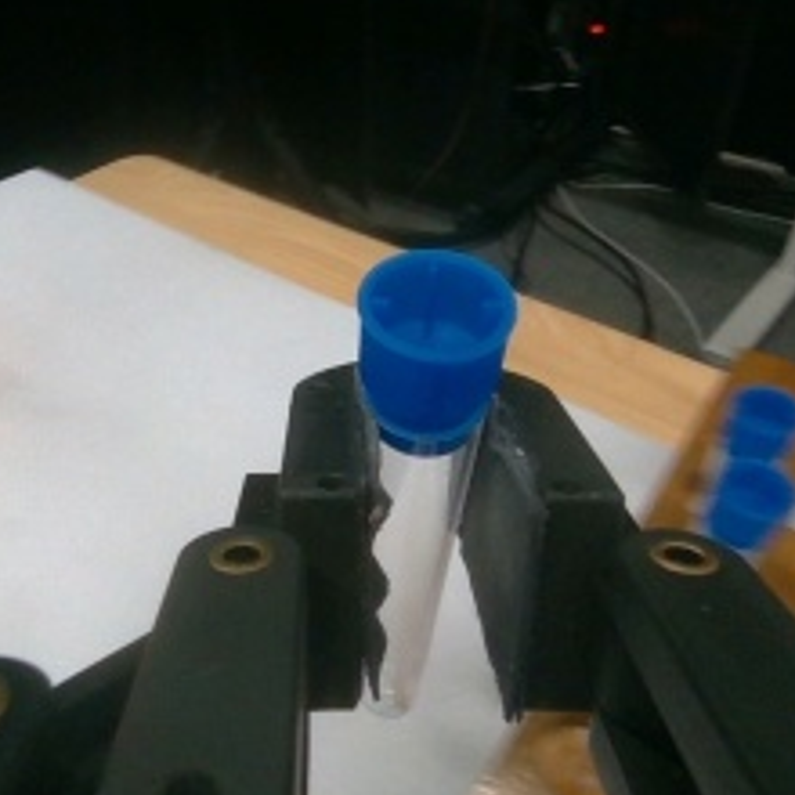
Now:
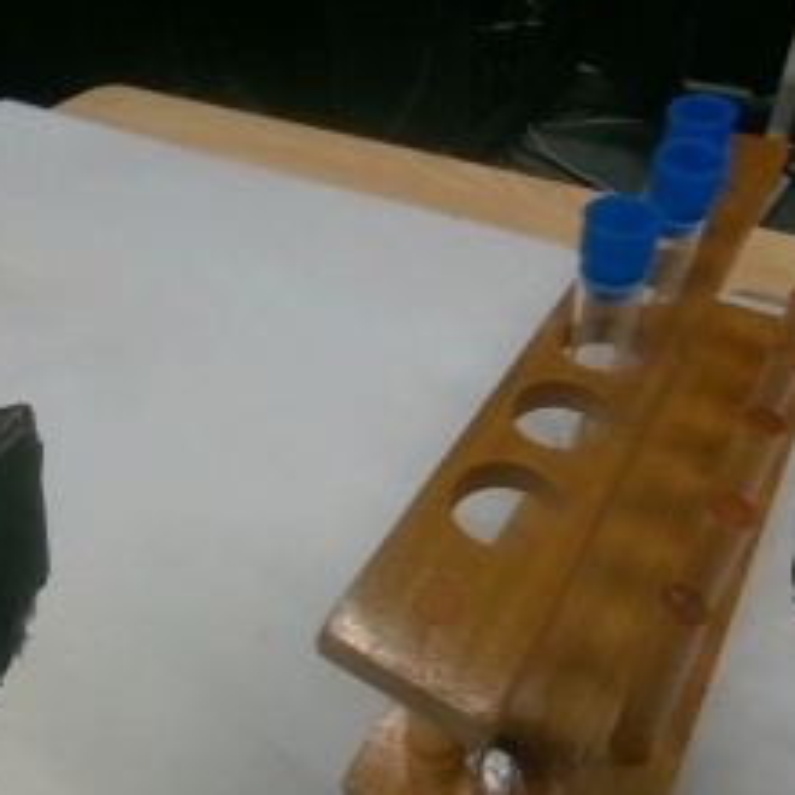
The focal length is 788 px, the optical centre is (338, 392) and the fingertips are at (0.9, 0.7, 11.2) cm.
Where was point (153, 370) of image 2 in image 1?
[160, 521]
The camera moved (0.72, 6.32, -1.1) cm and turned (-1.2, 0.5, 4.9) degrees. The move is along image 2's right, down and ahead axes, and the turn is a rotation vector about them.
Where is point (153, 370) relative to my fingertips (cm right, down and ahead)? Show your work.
Match in image 1: (160, 521)
Lens distortion: small
Corrected for the turn = (160, 521) rotated by (1.2, -0.5, -4.9) degrees = (164, 519)
Parallax in y = 519 - 370 = 149 px
Pixels from centre = 519 - 392 = 127 px
Depth = (focal length * move down - pixels from centre * move ahead) / parallax = (788 * 6.32 - 127 * (-1.1)) / 149 = (4980.16 - (-139.7)) / 149 = 5119.86 / 149 = 34.4 cm
Right of the camera = (x - centre x) * depth / focal length = (153 - 338) * 34.4 / 788 = -8.1 cm
Down from the camera = (y - centre y) * depth / focal length = (370 - 392) * 34.4 / 788 = -1.0 cm
Offset = (right, down, depth) - fingertips = (-8.1, -1.0, 34.4) - (0.9, 0.7, 11.2) = (-9.0, -1.7, 23.2) cm
Is that point where the fingertips would close? no
